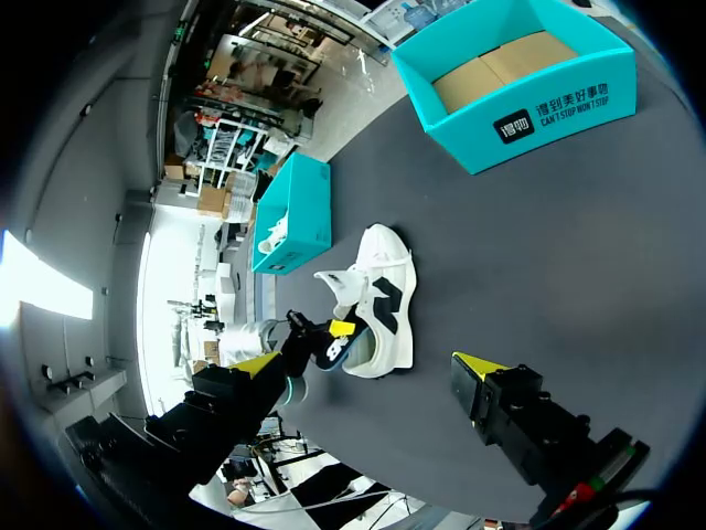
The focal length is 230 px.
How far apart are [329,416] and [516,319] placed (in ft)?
1.926

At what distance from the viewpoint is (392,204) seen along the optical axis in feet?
1.592

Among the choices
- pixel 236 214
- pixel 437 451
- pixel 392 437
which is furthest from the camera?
pixel 236 214

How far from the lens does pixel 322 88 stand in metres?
2.945

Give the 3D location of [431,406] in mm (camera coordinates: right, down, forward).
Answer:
(115, 245, 359)

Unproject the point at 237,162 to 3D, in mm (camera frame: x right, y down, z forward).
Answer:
(-2275, -1898, 3250)

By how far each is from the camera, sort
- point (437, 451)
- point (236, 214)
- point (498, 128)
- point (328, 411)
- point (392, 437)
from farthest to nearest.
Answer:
point (236, 214) > point (328, 411) > point (392, 437) > point (437, 451) > point (498, 128)

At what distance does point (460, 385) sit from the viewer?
9.2cm

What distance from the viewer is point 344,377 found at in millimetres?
551

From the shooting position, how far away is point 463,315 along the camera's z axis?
1.123 ft

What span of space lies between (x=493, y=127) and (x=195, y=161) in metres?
4.287

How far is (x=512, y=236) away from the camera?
292mm

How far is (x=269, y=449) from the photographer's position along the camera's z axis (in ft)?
10.602

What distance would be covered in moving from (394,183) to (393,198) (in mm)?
35

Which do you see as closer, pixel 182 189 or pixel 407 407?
pixel 407 407

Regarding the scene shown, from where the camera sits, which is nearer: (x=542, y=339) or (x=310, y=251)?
(x=542, y=339)

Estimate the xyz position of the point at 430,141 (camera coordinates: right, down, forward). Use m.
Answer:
(0.129, -0.269, 0.414)

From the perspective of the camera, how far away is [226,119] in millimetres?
2224

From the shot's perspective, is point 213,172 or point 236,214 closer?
point 236,214

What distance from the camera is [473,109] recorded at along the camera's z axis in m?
0.207

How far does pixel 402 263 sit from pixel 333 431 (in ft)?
1.787

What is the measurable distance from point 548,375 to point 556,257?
0.537 feet

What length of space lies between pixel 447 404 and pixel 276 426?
2191 mm
